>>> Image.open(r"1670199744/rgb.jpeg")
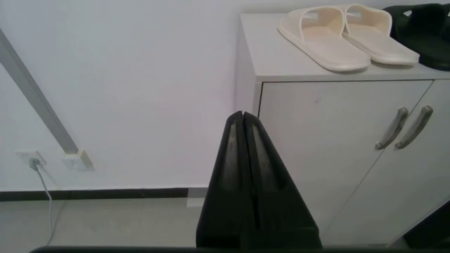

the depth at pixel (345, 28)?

approx. 0.326m

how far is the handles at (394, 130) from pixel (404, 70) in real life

approx. 0.096m

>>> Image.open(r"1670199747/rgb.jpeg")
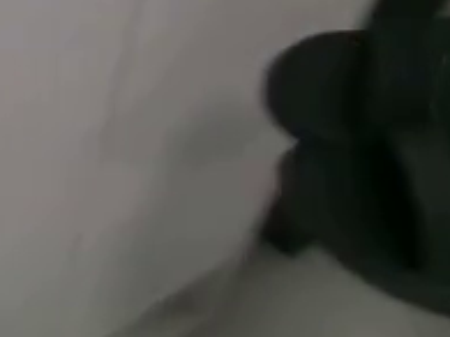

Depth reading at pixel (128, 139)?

approx. 0.366m

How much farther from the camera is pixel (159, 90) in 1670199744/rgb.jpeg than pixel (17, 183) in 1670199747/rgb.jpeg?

0.250m

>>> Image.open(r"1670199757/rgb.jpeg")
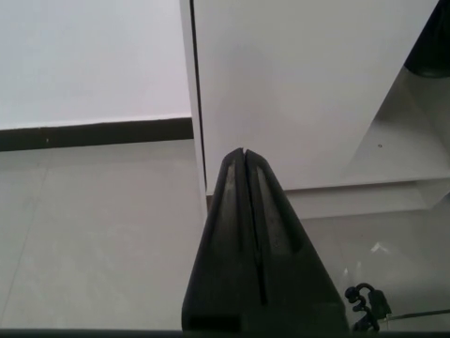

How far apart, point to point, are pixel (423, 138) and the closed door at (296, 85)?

approx. 0.336m

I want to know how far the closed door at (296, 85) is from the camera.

approx. 0.332m

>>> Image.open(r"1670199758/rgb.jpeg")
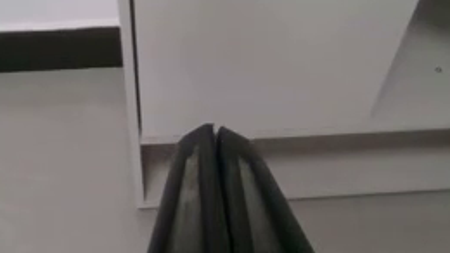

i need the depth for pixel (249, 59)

approx. 0.464m

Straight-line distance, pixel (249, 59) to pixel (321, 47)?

approx. 0.057m

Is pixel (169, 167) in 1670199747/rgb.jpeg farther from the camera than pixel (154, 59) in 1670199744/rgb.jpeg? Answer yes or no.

no

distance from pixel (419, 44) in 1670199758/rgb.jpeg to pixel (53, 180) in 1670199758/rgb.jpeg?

approx. 0.419m

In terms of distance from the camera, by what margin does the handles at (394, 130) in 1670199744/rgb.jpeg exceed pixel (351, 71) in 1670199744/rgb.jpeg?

approx. 0.055m

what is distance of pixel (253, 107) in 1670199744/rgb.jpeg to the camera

approx. 0.298m

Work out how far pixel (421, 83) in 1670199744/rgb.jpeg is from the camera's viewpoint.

approx. 0.303m

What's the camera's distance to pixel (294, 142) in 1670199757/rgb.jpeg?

approx. 0.404m

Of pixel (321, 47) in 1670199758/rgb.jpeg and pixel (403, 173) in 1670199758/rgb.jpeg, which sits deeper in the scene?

pixel (403, 173) in 1670199758/rgb.jpeg

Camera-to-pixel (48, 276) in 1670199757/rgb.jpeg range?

approx. 0.506m

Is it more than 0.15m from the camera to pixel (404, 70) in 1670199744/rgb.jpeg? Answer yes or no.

yes

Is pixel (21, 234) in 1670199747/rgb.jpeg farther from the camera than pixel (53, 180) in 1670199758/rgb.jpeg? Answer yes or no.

no

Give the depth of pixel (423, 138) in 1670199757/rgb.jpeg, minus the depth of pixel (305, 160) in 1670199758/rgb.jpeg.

-0.111m

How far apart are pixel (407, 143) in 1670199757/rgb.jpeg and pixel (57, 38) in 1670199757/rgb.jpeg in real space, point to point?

approx. 0.613m

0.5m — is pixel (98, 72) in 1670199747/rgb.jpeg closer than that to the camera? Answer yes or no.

yes

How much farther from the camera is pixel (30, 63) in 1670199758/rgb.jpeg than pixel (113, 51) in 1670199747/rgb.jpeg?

0.376m

